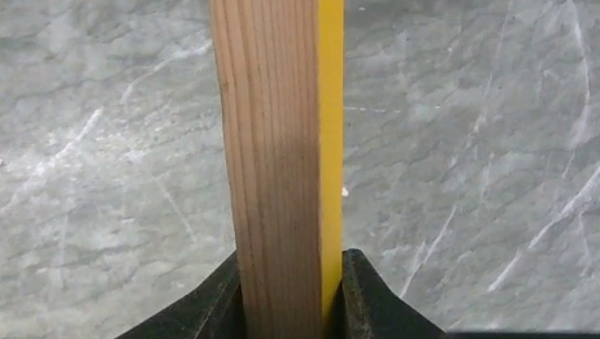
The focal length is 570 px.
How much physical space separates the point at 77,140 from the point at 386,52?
12.0 cm

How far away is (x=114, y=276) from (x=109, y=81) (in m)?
0.090

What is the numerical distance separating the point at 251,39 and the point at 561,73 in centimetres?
17.6

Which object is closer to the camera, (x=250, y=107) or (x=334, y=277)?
(x=250, y=107)

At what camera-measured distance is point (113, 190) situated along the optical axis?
22.5cm

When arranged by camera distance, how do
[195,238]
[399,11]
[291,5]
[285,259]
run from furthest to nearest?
[195,238]
[399,11]
[285,259]
[291,5]

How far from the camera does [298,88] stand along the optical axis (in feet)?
0.282

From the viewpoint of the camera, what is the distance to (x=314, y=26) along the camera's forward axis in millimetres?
82

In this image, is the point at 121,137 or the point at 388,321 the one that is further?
the point at 121,137

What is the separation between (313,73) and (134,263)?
0.184 metres

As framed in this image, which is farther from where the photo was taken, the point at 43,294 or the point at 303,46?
the point at 43,294

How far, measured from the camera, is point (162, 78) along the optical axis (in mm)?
205

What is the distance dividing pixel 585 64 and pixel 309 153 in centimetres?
17.4

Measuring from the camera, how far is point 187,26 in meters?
0.197

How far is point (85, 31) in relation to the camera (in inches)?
7.67

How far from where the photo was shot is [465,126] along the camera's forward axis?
22.8 cm

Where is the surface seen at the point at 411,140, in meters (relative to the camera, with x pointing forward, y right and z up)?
(0.228, 0.045, 0.011)

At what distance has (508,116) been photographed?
0.227 m

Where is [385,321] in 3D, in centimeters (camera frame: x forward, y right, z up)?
(9.1, 1.4, -2.5)

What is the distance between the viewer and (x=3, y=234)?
9.07 inches

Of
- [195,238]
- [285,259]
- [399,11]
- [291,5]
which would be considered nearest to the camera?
[291,5]

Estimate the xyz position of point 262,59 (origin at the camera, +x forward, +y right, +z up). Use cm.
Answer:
(8.5, -0.5, 1.6)

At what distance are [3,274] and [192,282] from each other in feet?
0.258
